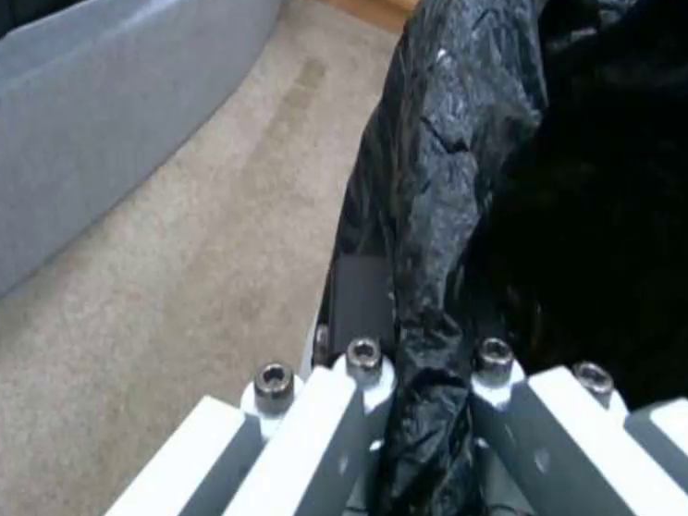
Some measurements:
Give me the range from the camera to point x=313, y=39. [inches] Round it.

37

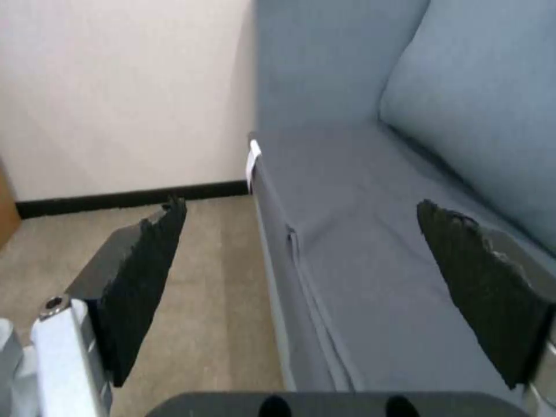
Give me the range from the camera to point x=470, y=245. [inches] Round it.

4

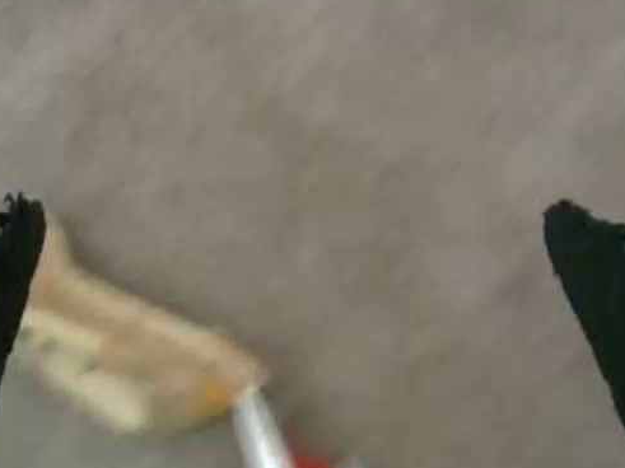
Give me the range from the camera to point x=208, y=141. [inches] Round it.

17

